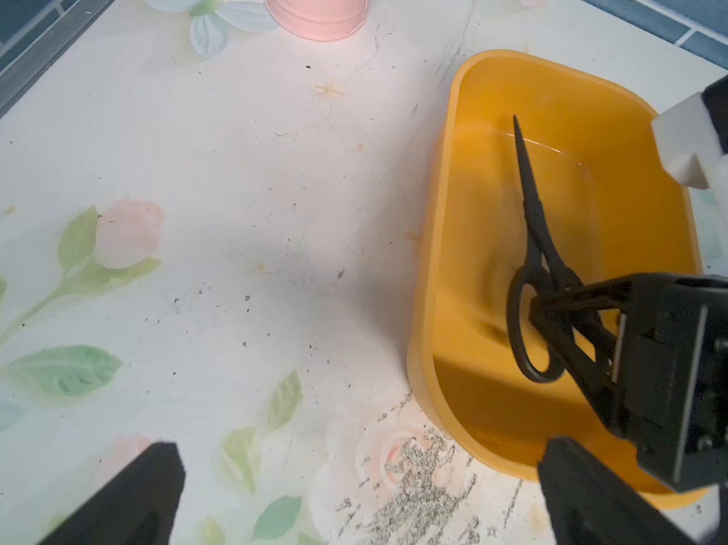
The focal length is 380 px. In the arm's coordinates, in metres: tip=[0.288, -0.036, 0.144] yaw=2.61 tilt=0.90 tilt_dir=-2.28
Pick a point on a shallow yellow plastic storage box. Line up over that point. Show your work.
Shallow yellow plastic storage box: at (620, 224)
Spot straight below the gripper: (311, 415)
Gap right in the image: about 0.216 m
Gap up in the image: about 0.116 m
Image right, in the arm's axes = (cos(yaw), sin(yaw)) = (cos(2.61), sin(2.61)) = (-0.862, 0.507)
Image up, in the arm's axes = (-sin(yaw), cos(yaw)) = (-0.507, -0.862)
Move = gap right * image right + gap up * image up = 0.216 * (-0.862, 0.507) + 0.116 * (-0.507, -0.862) = (-0.245, 0.010) m
New position = tip + move = (0.288, -0.036) + (-0.245, 0.010) = (0.043, -0.026) m
Length of the move = sqrt((-0.245)^2 + 0.010^2) = 0.245 m
Lined up before moving (within 0.02 m)? 0.245 >= 0.02, so no
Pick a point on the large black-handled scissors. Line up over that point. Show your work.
Large black-handled scissors: at (548, 279)
Spot straight below the gripper: (311, 415)
Gap right in the image: about 0.145 m
Gap up in the image: about 0.073 m
Image right, in the arm's axes = (cos(yaw), sin(yaw)) = (cos(2.61), sin(2.61)) = (-0.862, 0.507)
Image up, in the arm's axes = (-sin(yaw), cos(yaw)) = (-0.507, -0.862)
Move = gap right * image right + gap up * image up = 0.145 * (-0.862, 0.507) + 0.073 * (-0.507, -0.862) = (-0.162, 0.011) m
New position = tip + move = (0.288, -0.036) + (-0.162, 0.011) = (0.126, -0.025) m
Length of the move = sqrt((-0.162)^2 + 0.011^2) = 0.162 m
Lined up before moving (within 0.02 m)? 0.162 >= 0.02, so no
